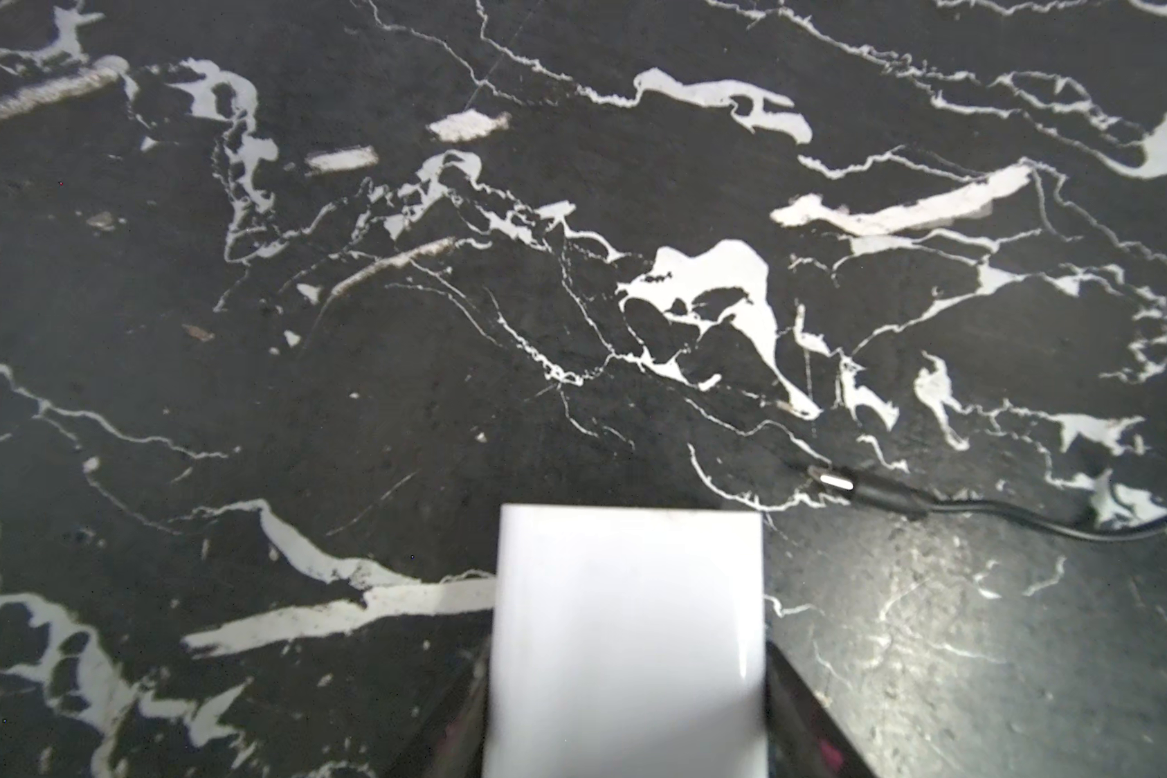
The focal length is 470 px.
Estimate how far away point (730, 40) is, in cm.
13.4
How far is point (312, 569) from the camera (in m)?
0.106
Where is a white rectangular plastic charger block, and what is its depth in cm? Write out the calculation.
Pixel: (628, 742)
Opposite edges: (491, 667), (764, 667)
Size in the image = 764 - 491 = 273 px
Real size: about 4.2 cm
Depth = focal length * real size / size in the image = 470 * 4.2 / 273 = 7.2 cm
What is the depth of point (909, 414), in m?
0.114
